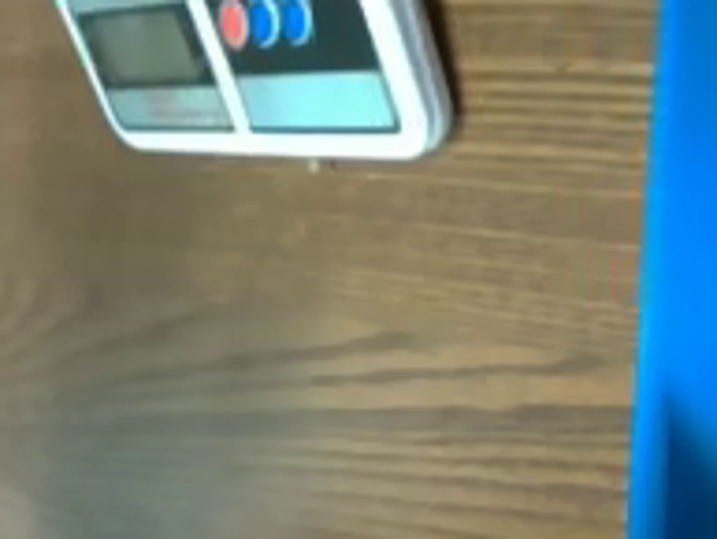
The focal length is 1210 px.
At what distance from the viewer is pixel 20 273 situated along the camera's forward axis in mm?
554

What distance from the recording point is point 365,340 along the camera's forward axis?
0.370 meters

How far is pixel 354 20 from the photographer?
293 mm

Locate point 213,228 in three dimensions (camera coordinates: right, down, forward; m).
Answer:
(-0.044, -0.014, 0.418)

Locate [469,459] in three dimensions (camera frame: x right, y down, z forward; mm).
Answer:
(33, 54, 350)

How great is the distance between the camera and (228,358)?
439 mm

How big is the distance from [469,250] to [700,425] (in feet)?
0.748

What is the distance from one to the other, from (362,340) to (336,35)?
105 millimetres

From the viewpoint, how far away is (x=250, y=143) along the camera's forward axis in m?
0.356

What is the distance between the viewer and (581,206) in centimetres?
28.0

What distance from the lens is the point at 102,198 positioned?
472 mm

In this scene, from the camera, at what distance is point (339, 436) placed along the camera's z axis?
0.401m

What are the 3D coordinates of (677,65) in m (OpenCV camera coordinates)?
(0.025, -0.016, 0.094)

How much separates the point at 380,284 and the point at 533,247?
68mm

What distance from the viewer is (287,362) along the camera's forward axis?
1.344 ft
